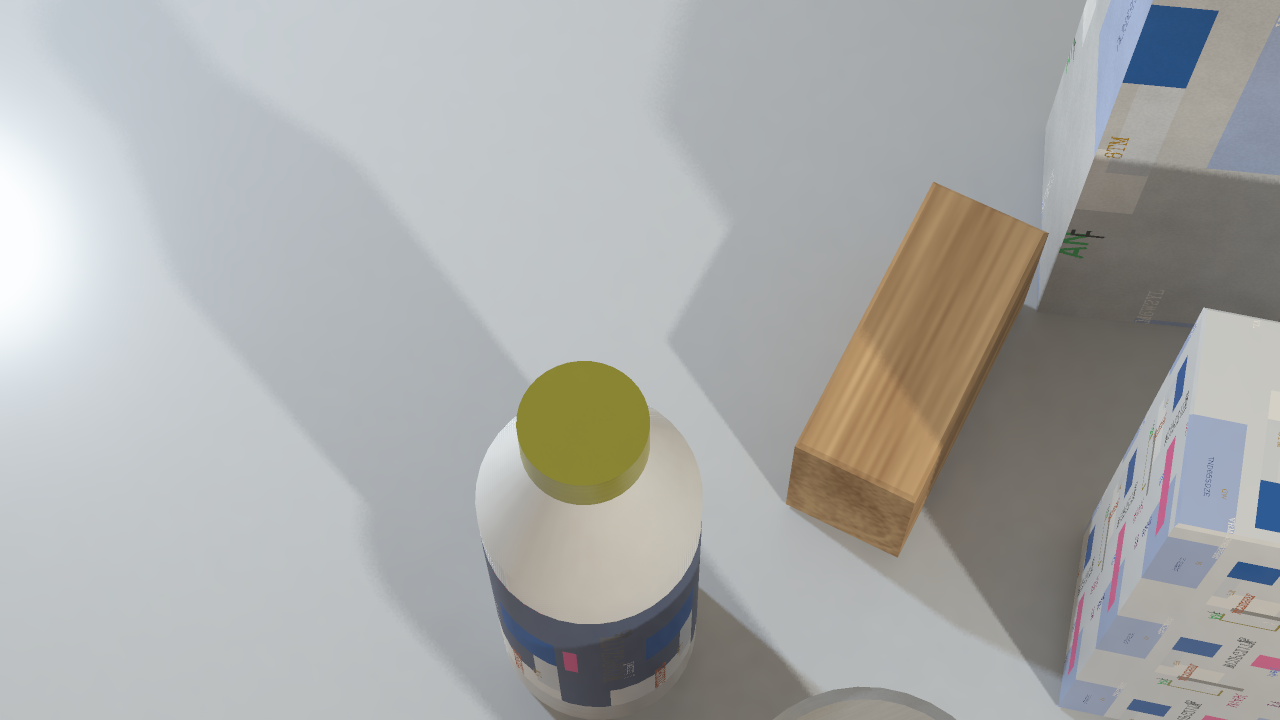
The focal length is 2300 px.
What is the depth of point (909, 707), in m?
0.528
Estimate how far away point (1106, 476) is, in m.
0.679
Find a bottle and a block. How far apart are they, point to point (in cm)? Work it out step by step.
Bottle: pixel (592, 542), depth ≈ 53.3 cm
Block: pixel (914, 369), depth ≈ 63.8 cm
Offset across the image ≈ 9.6 cm
Depth offset = 63.8 - 53.3 = 10.5 cm
Distance = √(offset across the image² + depth offset²) = √(9.6² + 10.5²) = 14.2 cm
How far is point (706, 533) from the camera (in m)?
0.673
